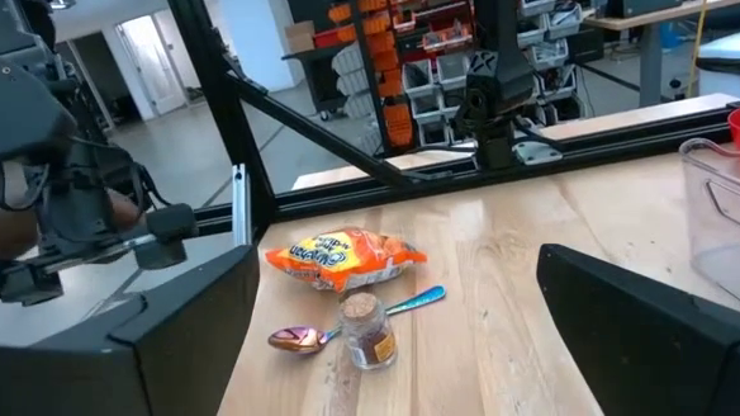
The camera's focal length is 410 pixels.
Estimate the sideways and vertical offset of the orange snack packet at [349, 258] from the gripper's line of sight. Answer in metres.
Shift it 0.020m to the left and 0.152m down.
In gripper-forward terms, how far away is the spoon at [303, 340] from the tips in metres?
Close to 0.203m.
How far in front of the tool tip does the small cork-topped jar at [363, 315] sit along the approach axis, ignoring sideways offset in metres?
Something like 0.171m.
What forward advance puts the fingertips level with the orange snack packet at [349, 258] in metres?
Approx. 0.261m.
How far across, left or right, is the small cork-topped jar at [363, 315] from the jaws in metres?
Probably 0.007m to the left.
How far is the label at [385, 346] in front of your fingers, counting only the direction they point in metres?
The label at [385, 346] is 0.170m ahead.
